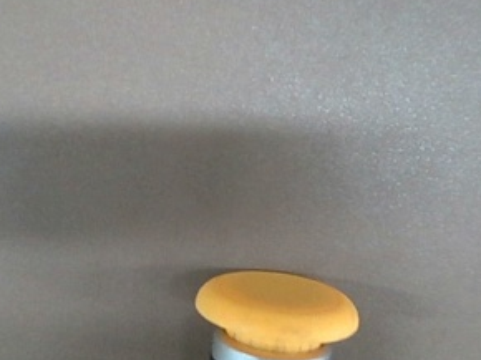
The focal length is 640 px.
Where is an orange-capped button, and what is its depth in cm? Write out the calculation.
Location: (277, 307)
Endpoints: (199, 314), (359, 314)
Size in pixels = 359 − 199 = 160 px
Physical size ≈ 3.9 cm
Distance from the camera = focal length × physical size / size in pixels = 640 × 3.9 / 160 = 15.6 cm
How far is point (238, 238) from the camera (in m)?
0.173
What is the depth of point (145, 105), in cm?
17.0
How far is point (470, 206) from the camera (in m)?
0.171
